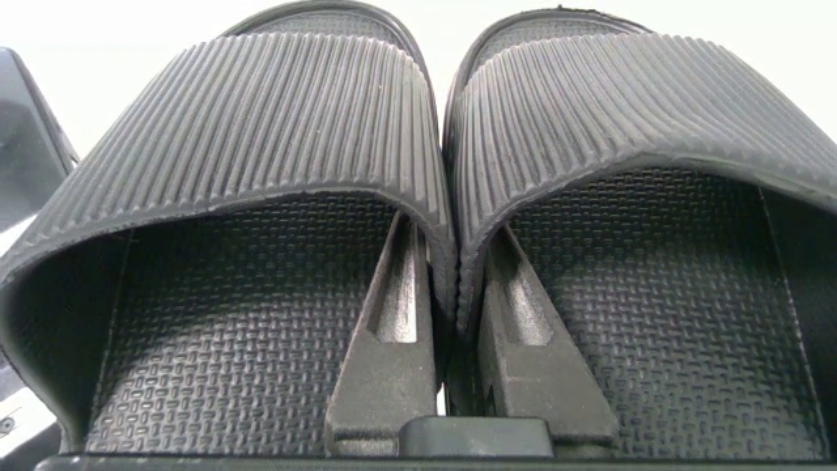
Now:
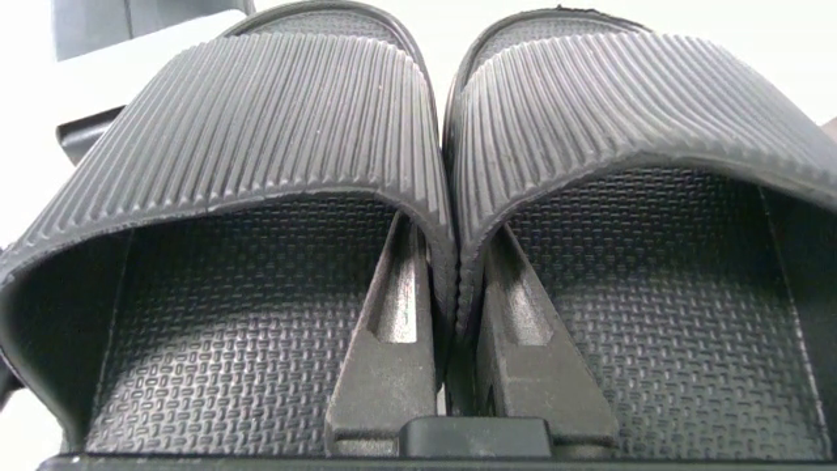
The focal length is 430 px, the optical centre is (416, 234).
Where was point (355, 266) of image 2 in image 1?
moved
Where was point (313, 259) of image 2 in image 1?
moved
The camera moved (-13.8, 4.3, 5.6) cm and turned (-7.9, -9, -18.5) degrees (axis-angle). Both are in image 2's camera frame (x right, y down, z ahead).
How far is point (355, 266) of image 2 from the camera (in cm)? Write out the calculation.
Same point in image 1: it moved, so can't triangulate
Estimated depth ≈ 11.1 cm
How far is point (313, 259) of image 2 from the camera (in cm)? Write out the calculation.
Same point in image 1: it moved, so can't triangulate
Estimated depth ≈ 11.1 cm
